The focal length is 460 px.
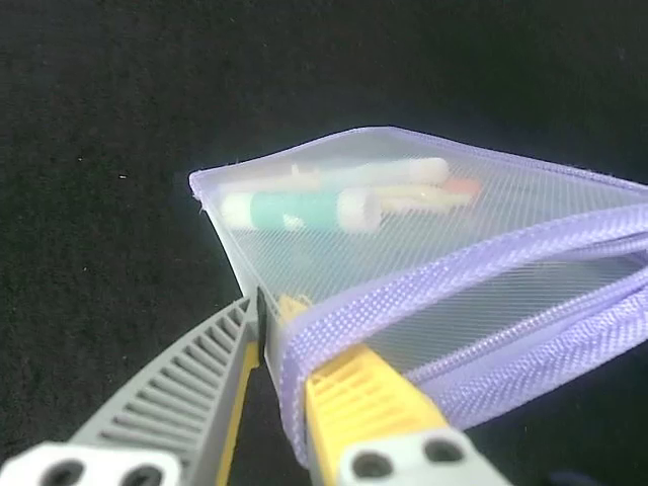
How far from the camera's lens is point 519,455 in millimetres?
313

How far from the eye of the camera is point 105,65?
282 mm

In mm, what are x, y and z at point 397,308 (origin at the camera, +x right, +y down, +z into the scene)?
(20, 16, 107)

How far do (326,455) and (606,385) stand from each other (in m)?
0.324

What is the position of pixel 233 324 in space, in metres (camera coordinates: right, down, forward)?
(-0.020, 0.022, 0.118)

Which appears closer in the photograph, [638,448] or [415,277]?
[415,277]

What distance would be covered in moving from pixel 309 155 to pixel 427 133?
0.087 meters

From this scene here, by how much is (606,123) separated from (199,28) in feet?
0.936

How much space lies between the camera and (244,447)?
0.954ft

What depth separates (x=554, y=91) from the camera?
0.321 meters

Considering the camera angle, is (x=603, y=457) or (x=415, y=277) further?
(x=603, y=457)

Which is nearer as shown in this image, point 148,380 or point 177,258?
point 148,380

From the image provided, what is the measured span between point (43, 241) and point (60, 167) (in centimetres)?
4.5

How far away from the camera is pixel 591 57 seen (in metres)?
0.325

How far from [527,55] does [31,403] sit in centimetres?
38.8

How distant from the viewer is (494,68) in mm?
315

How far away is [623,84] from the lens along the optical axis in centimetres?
32.8

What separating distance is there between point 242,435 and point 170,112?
0.207m

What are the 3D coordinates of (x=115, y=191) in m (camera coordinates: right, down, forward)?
(-0.120, -0.027, 0.281)

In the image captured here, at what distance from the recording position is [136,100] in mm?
284

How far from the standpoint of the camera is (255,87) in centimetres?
29.4
